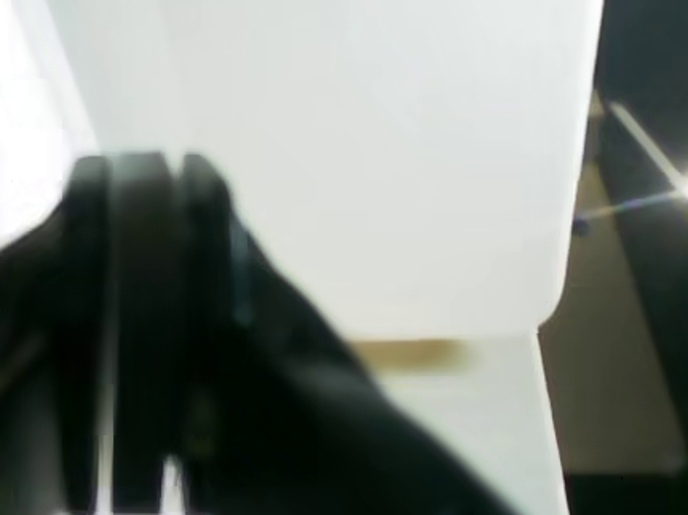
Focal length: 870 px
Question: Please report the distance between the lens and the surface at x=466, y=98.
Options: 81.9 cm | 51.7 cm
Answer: 81.9 cm

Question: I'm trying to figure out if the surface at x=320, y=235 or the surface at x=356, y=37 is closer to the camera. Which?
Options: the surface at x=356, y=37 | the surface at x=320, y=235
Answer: the surface at x=356, y=37

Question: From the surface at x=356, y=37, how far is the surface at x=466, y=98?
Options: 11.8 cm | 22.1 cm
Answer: 11.8 cm

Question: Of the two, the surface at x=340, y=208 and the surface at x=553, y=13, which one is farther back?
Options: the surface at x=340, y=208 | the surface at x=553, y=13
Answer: the surface at x=340, y=208

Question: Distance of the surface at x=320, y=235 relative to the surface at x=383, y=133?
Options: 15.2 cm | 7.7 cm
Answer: 15.2 cm

